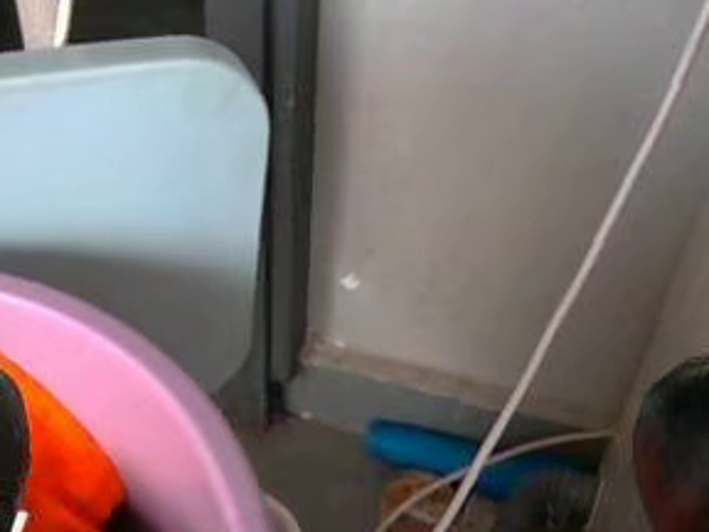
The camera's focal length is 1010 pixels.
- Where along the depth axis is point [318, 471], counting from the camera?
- It's about 1.020 meters away.
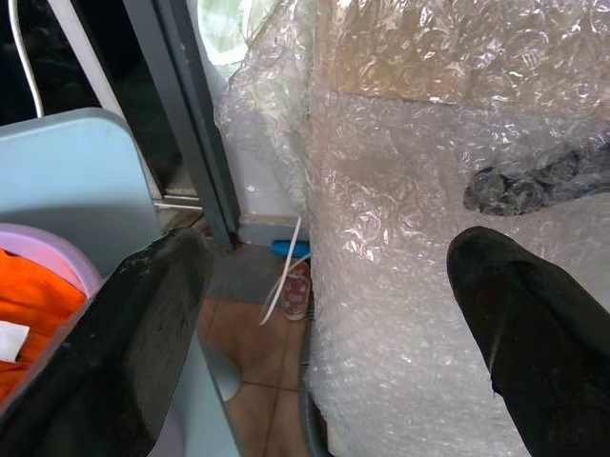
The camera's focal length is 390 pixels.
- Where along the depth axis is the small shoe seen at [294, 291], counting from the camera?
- It's about 0.932 meters away.
